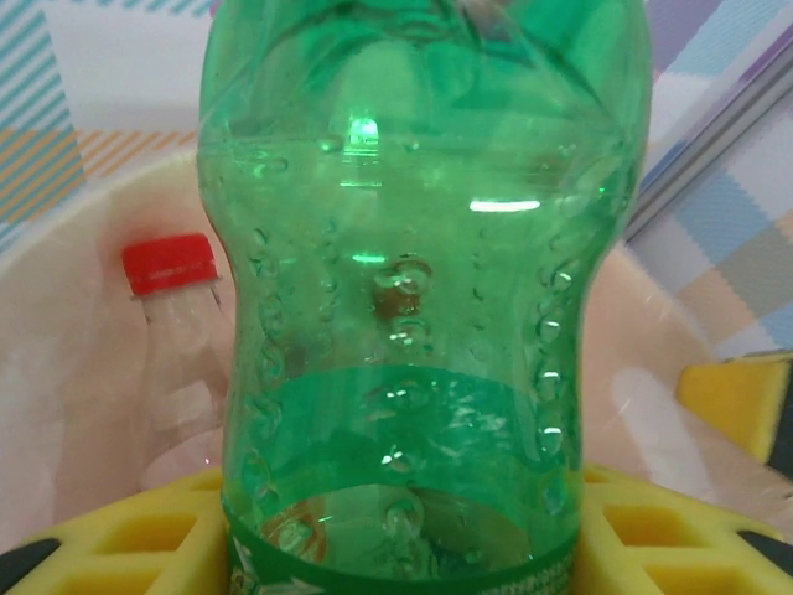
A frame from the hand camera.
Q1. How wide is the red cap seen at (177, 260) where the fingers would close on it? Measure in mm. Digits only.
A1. 18

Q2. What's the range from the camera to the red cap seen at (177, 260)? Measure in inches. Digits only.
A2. 6.7

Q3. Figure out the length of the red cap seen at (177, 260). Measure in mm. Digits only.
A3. 30

